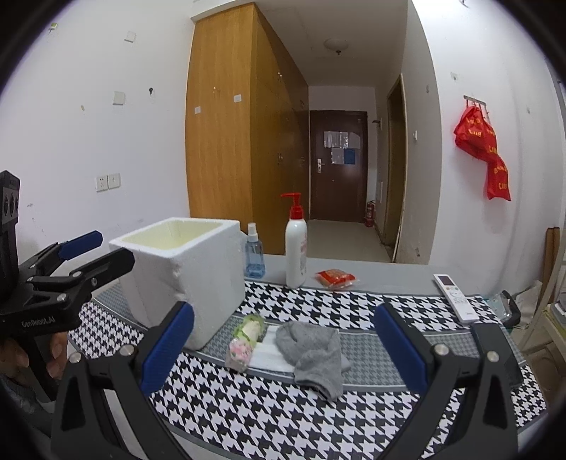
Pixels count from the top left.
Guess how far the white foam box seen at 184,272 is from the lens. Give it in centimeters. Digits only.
24.8
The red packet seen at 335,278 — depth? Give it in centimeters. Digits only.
45.2
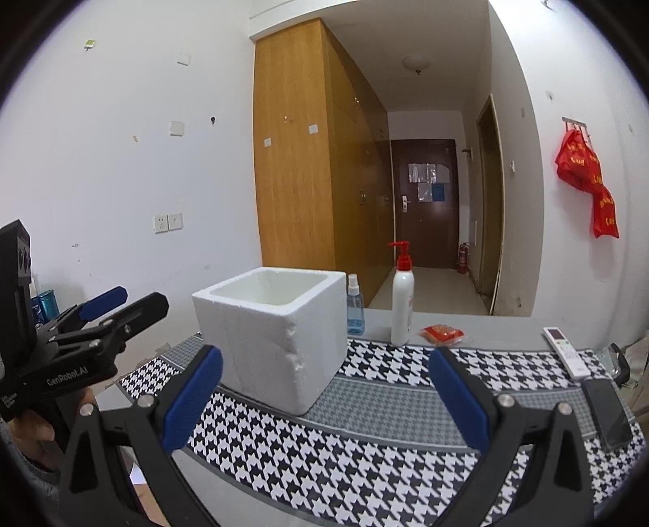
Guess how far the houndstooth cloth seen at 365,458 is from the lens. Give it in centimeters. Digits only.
22.6
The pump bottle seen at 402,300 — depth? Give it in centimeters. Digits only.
43.2
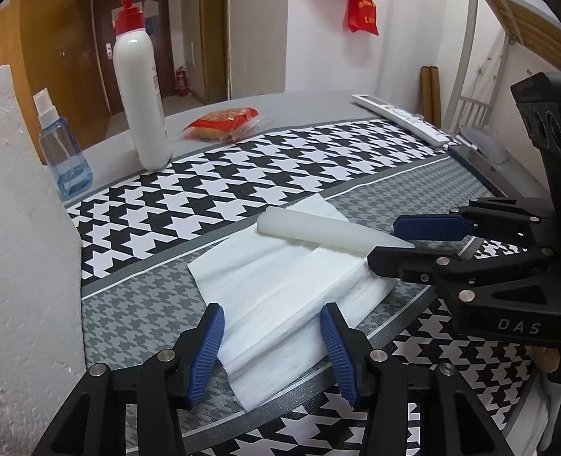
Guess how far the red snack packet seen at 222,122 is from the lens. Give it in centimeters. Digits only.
25.2
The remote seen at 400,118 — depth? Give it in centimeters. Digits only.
32.5
